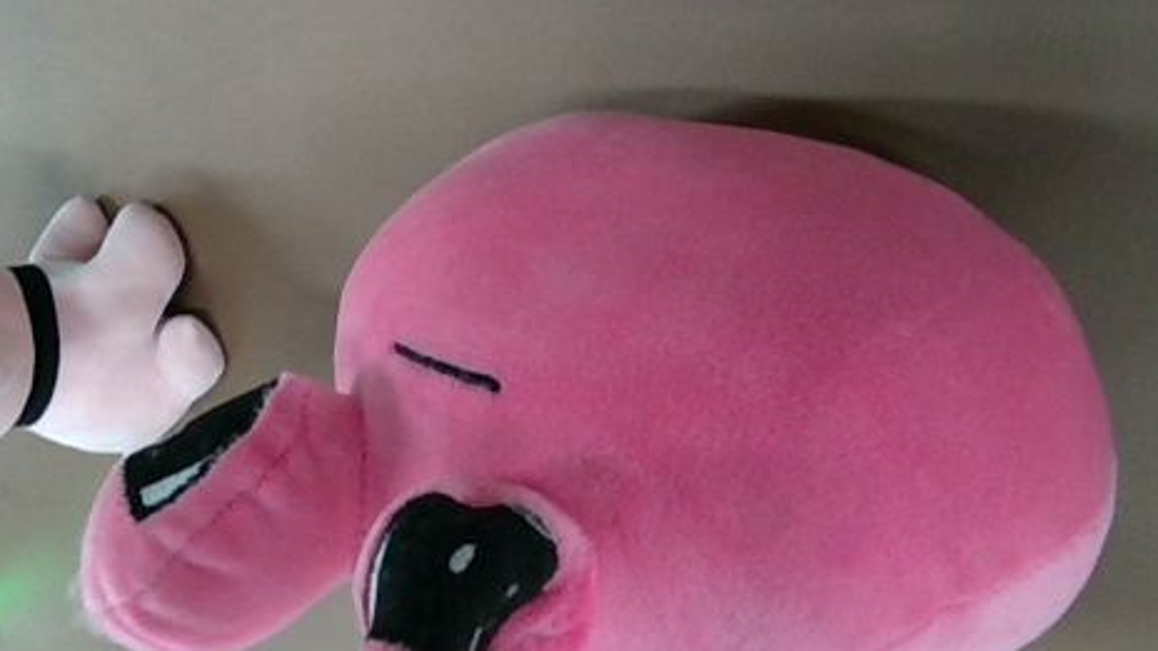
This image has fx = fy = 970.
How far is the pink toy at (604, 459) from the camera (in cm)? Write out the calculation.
Physical size ≈ 20.3 cm
Edges: (120, 640), (1058, 290)
Size in the image = √((1058 - 120)² + (640 - 290)²) = 1001 px
Distance from the camera = focal length × physical size / size in the image = 970 × 20.3 / 1001 = 19.7 cm
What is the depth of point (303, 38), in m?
0.36
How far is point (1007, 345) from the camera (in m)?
0.19
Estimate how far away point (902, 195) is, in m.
0.22
